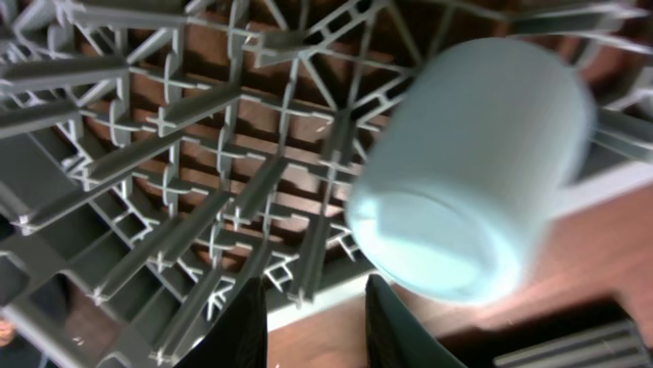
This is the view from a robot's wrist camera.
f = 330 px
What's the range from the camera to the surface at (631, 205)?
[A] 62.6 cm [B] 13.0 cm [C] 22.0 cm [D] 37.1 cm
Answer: C
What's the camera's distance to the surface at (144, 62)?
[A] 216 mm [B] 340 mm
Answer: A
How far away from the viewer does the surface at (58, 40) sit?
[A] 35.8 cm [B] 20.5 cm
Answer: B
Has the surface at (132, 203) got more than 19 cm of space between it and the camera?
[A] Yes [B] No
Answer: A
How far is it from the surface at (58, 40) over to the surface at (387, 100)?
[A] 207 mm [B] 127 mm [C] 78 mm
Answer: A
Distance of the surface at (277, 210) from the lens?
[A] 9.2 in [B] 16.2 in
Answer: A
